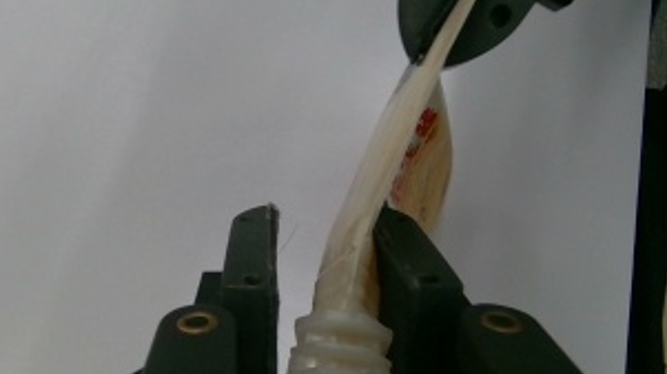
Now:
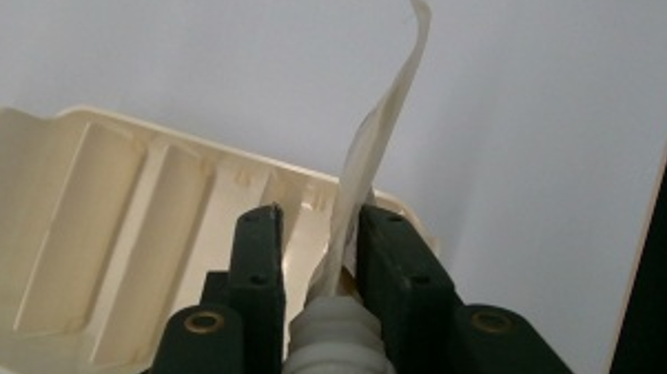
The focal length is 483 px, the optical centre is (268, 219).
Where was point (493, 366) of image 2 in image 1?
on the gripper
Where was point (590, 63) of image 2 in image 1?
hidden
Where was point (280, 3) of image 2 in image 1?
[88, 236]
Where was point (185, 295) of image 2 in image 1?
out of view
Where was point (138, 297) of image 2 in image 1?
out of view
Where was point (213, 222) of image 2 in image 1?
out of view
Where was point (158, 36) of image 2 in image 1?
out of view
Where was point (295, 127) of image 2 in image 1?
out of view
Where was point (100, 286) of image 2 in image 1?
out of view
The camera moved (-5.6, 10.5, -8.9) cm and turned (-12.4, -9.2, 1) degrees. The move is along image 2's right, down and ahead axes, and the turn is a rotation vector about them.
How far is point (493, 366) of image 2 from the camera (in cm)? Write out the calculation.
Match in image 1: it moves with the camera, so can't triangulate
Estimated depth ≈ 6.3 cm
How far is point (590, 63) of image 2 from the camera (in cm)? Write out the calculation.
Match in image 1: hidden, so can't triangulate
Estimated depth ≈ 28.3 cm
